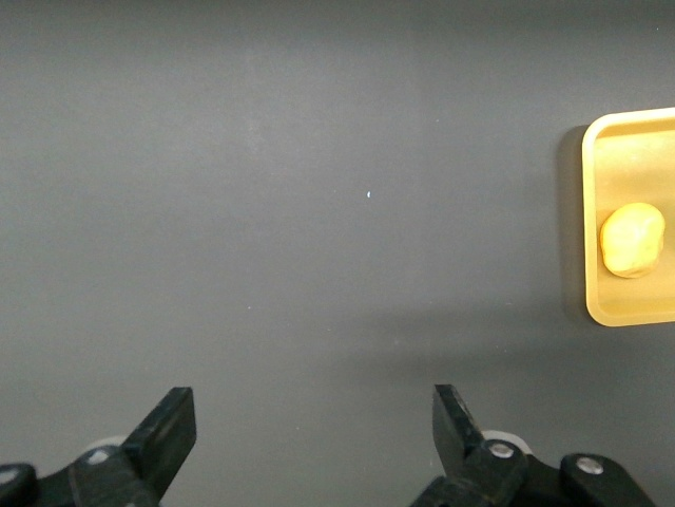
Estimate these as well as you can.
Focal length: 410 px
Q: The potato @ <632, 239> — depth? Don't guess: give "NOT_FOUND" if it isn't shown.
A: 47.9 centimetres.
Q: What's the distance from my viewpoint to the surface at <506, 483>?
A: 9.2 centimetres.
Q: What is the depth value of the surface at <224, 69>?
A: 51.1 centimetres.
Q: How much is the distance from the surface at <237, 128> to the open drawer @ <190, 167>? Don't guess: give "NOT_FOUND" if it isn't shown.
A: NOT_FOUND
